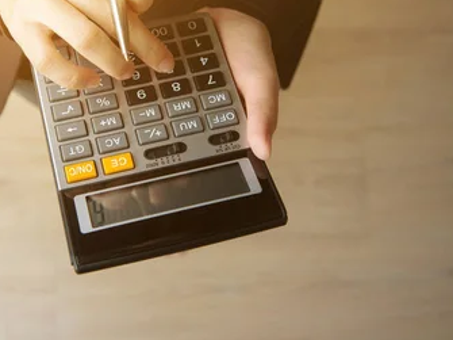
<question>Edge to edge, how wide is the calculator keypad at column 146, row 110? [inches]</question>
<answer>Around 5.1 in</answer>
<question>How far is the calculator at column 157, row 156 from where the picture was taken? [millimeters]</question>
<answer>Around 789 mm</answer>
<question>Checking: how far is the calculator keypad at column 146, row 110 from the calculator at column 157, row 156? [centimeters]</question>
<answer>Around 3.3 cm</answer>
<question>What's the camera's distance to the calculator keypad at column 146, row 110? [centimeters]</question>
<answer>Around 80.0 cm</answer>
